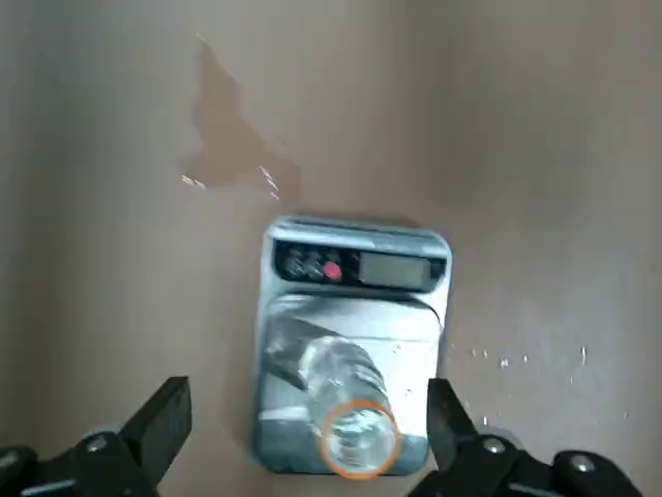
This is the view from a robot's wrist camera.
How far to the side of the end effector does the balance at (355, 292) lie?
Maybe 0.9 inches to the right.
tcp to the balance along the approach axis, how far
About 6.7 inches, forward only.
